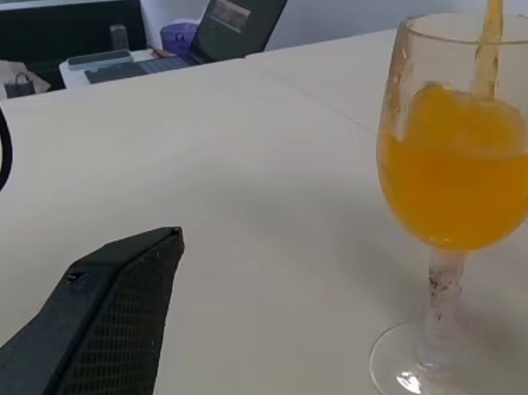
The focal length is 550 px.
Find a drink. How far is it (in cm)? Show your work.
Pixel: (463, 181)
Endpoints: (408, 229), (512, 107)
Span in pixels = √((512 − 408)² + (229 − 107)²) = 160 px
True span ≈ 6.6 cm
Depth = focal length × true span / span in pixels = 550 × 6.6 / 160 = 22.7 cm
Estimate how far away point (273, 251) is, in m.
0.368
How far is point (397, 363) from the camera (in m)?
0.280
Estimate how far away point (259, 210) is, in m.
0.414
